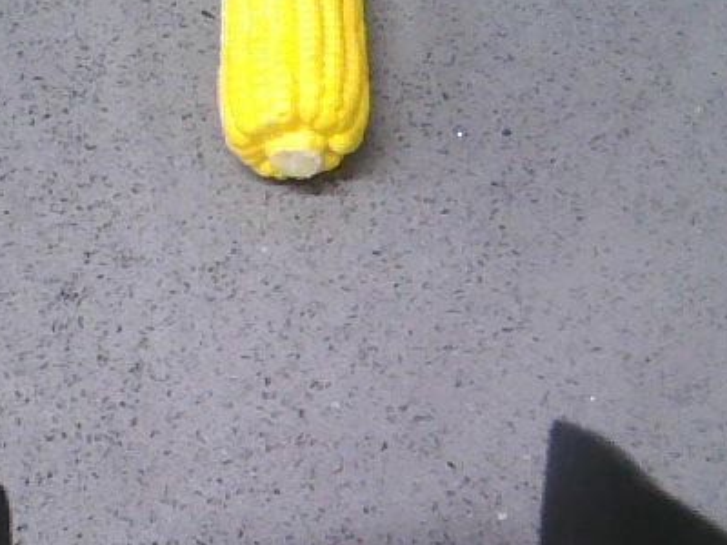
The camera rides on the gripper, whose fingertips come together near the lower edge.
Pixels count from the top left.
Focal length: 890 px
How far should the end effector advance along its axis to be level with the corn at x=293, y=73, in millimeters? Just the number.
199
